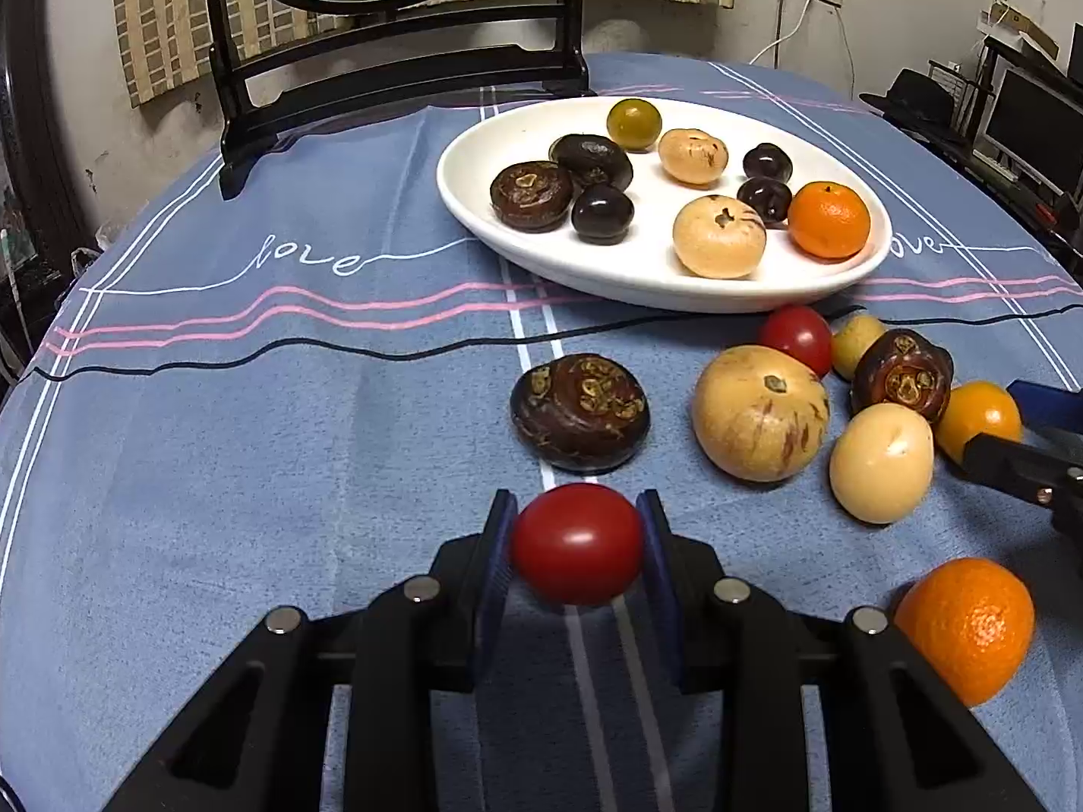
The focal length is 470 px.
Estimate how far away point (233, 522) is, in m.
0.122
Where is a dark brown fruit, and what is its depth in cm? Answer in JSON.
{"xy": [580, 412], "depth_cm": 13.8}
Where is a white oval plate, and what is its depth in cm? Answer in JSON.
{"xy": [650, 285], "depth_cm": 15.5}
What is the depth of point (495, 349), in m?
0.179
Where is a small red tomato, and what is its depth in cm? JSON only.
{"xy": [576, 545], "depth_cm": 9.7}
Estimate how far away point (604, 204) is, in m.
0.205
